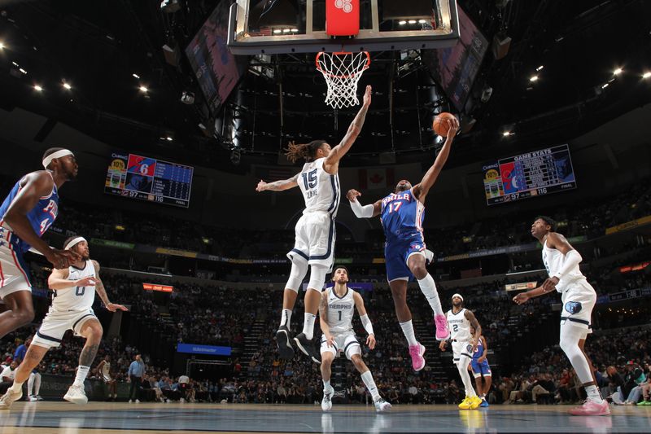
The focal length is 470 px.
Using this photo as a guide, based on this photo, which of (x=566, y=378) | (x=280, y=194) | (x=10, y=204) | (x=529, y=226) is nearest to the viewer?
(x=10, y=204)

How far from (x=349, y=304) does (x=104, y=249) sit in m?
29.2

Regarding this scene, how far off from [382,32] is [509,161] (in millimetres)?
24213

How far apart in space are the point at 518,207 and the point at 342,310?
2960 cm

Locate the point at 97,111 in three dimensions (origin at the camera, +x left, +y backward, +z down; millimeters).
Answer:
(12516, -25688, -5756)

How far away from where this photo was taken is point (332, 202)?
5.77 metres

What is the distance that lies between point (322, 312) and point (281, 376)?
53.4 ft

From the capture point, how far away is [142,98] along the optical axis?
25016mm

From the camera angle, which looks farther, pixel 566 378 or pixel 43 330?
pixel 566 378

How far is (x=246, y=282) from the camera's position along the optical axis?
116 ft

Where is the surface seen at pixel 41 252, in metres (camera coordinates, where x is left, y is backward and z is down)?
(2.21, -3.65, 0.28)

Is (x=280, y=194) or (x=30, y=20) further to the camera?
(x=280, y=194)

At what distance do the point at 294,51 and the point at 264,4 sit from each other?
1362 millimetres

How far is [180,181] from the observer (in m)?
30.4

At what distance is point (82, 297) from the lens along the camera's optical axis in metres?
6.52

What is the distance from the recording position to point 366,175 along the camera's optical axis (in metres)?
34.0

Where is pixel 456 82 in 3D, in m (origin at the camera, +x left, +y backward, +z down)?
(-4.82, -17.28, -4.95)

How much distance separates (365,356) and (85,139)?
21.0 metres

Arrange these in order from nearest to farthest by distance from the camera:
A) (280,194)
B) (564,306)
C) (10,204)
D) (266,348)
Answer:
(10,204) → (564,306) → (266,348) → (280,194)

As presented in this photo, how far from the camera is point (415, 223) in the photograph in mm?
6473

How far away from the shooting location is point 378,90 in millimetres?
24844

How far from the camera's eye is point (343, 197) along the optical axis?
37.9 m
